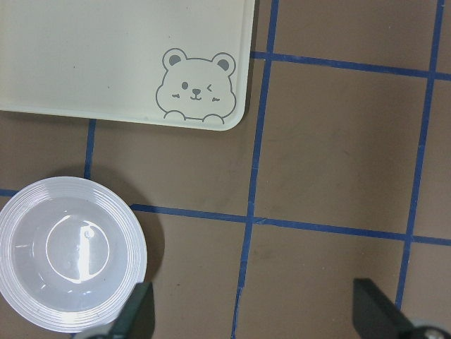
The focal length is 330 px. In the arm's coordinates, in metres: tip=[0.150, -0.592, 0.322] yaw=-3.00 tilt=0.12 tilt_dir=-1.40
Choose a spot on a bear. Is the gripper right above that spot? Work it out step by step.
Bear: at (194, 91)
Where the gripper would land: (237, 210)
Error right in the image ~ -0.057 m
Error up in the image ~ 0.175 m
Image right, in the arm's axes = (cos(yaw), sin(yaw)) = (cos(-3.00), sin(-3.00)) = (-0.990, -0.141)
Image up, in the arm's axes = (-sin(yaw), cos(yaw)) = (0.141, -0.990)
Move = error right * image right + error up * image up = -0.057 * (-0.990, -0.141) + 0.175 * (0.141, -0.990) = (0.081, -0.165) m
Goal = tip + move = (0.150, -0.592) + (0.081, -0.165) = (0.231, -0.757) m
Length of the move = sqrt(0.081**2 + (-0.165)**2) = 0.184 m
Lined up (within 0.02 m)? 0.184 >= 0.02, so no
